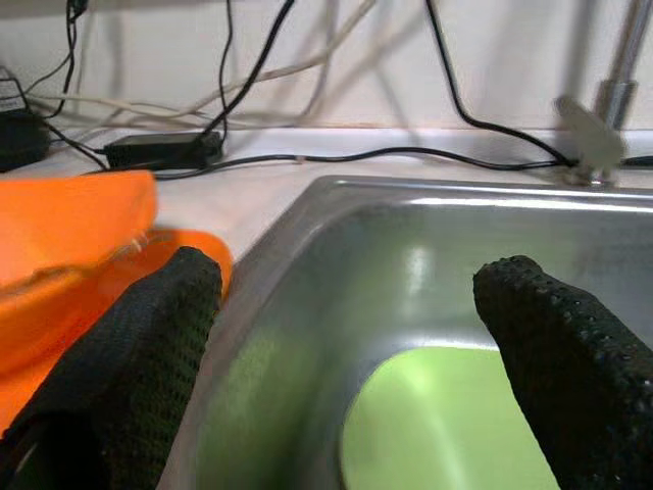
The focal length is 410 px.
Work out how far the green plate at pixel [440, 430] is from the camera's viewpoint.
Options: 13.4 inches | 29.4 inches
13.4 inches
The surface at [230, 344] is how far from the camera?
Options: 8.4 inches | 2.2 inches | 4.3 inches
8.4 inches
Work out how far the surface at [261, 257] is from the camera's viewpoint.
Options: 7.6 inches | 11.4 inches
11.4 inches
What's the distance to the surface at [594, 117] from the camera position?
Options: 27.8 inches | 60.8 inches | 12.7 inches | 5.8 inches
12.7 inches
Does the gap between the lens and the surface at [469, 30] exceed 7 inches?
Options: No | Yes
Yes
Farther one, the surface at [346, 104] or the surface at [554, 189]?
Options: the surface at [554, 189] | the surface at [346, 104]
the surface at [346, 104]
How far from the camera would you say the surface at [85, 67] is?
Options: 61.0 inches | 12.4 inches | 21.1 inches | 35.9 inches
21.1 inches
